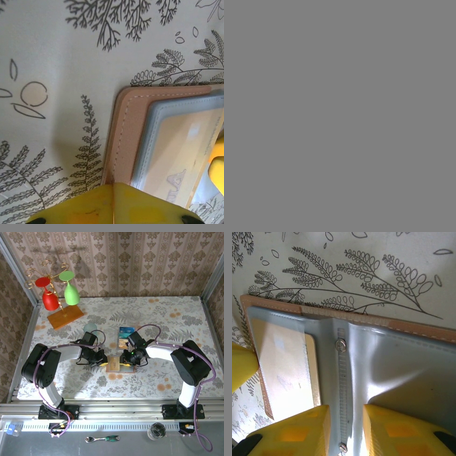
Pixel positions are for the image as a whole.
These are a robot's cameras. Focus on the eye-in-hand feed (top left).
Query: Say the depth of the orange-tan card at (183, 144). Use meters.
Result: 0.105
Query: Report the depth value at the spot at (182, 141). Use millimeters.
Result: 104
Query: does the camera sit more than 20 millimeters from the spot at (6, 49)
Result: yes
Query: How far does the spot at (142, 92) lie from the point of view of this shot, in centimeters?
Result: 7.9
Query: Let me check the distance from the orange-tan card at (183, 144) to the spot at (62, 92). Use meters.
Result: 0.069
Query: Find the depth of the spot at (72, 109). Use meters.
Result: 0.067
